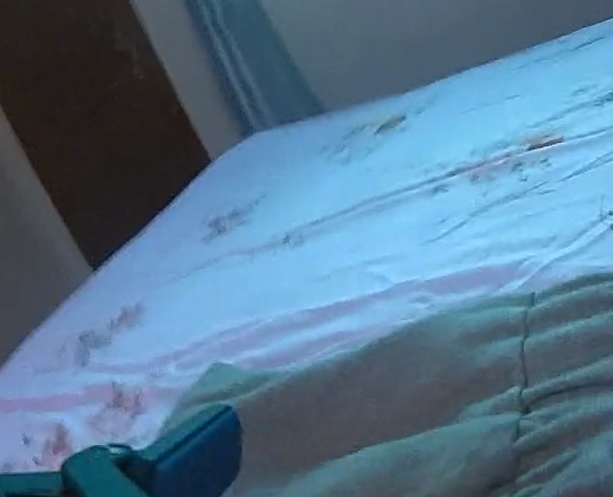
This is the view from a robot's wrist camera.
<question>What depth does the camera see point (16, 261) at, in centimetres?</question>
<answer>Somewhere near 235.4 cm.</answer>
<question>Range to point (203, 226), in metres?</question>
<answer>Its depth is about 1.203 m.</answer>
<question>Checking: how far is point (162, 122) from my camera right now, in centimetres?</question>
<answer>Roughly 206.8 cm.</answer>
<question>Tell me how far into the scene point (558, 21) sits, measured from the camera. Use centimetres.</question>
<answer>146.7 cm or so.</answer>
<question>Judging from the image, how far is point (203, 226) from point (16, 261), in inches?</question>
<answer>I get 58.3 in.</answer>
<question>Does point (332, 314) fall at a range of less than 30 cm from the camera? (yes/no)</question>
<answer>no</answer>
